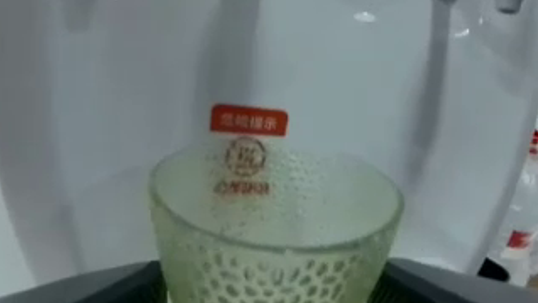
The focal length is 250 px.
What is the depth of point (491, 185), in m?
0.181
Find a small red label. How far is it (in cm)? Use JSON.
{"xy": [247, 121], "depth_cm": 13.0}
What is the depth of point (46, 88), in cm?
10.7
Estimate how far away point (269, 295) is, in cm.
8.2
